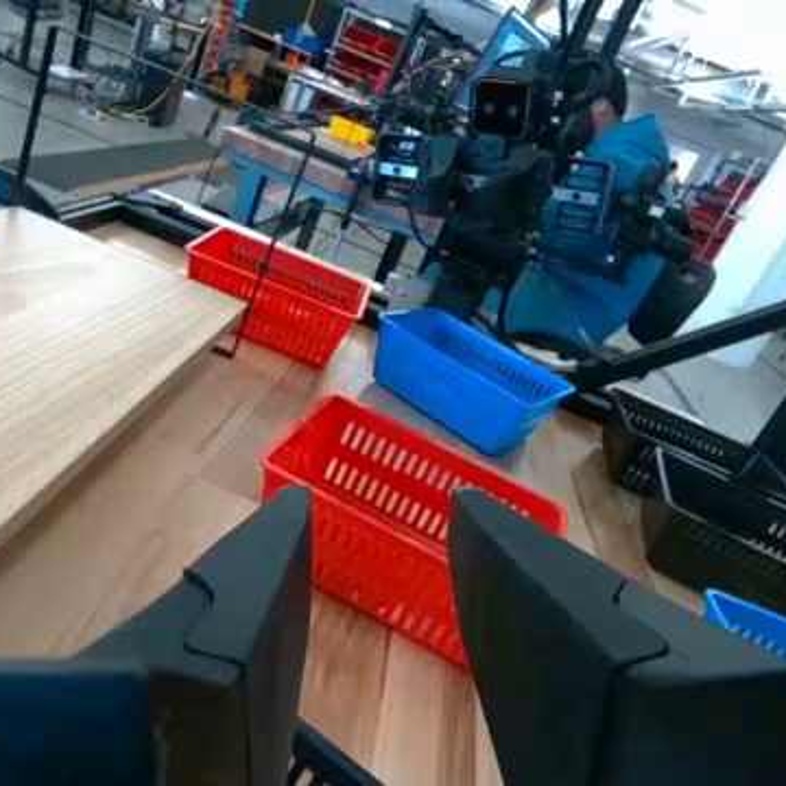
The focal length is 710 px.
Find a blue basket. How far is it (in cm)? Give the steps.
Pixel: (466, 380)
Endpoints: (380, 335), (537, 422)
Size in the image = sqrt((537 - 380)^2 + (422 - 335)^2) = 179 px
Physical size: about 15.0 cm
Distance = focal length * physical size / size in the image = 710 * 15.0 / 179 = 59.5 cm
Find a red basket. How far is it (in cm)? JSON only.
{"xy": [378, 472], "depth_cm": 43.4}
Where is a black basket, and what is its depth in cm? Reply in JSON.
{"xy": [732, 542], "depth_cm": 49.8}
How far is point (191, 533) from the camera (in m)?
0.362
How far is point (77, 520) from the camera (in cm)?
34.1
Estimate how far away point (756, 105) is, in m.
3.005
